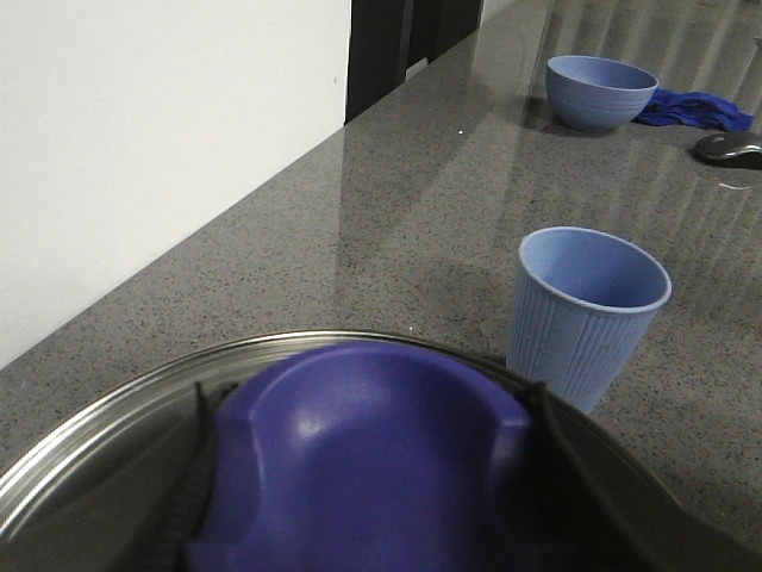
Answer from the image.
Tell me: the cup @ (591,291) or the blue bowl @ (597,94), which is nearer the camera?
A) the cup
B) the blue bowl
A
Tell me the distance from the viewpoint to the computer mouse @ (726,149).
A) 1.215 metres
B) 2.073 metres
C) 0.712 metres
C
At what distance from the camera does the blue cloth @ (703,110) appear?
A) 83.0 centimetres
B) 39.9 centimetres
A
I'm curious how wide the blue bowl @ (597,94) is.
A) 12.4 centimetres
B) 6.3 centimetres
A
